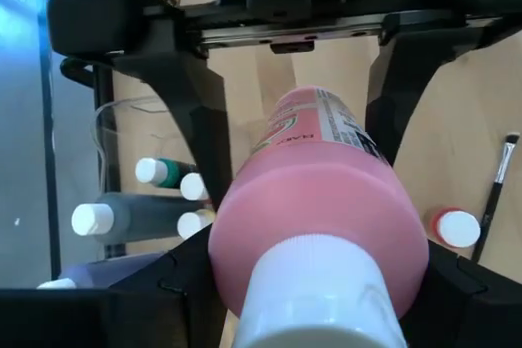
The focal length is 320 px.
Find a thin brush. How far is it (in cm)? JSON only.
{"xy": [511, 141], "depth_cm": 31.3}
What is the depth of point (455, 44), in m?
0.108
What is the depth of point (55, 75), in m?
1.777
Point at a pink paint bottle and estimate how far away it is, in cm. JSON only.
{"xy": [318, 248], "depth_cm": 5.7}
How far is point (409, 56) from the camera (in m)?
0.112
